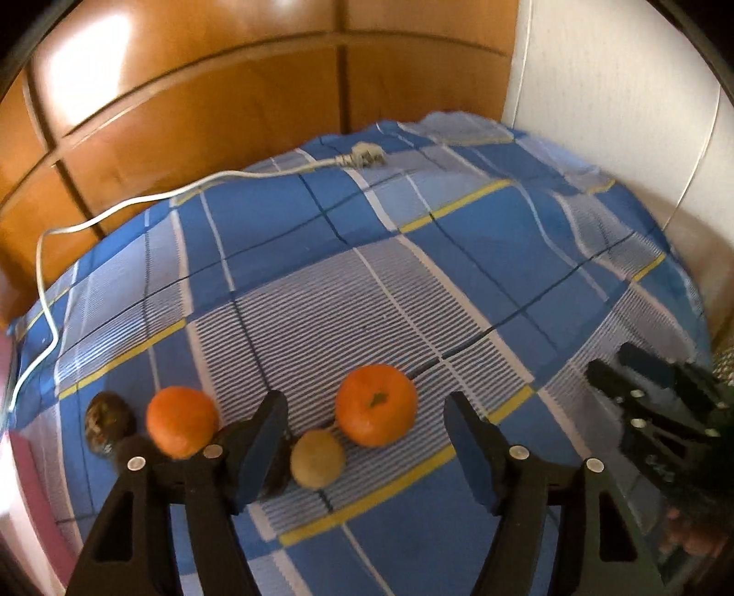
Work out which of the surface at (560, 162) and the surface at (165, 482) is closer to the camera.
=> The surface at (165, 482).
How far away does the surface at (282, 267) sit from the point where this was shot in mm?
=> About 200 mm.
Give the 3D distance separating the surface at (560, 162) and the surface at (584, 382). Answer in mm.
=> About 401 mm.
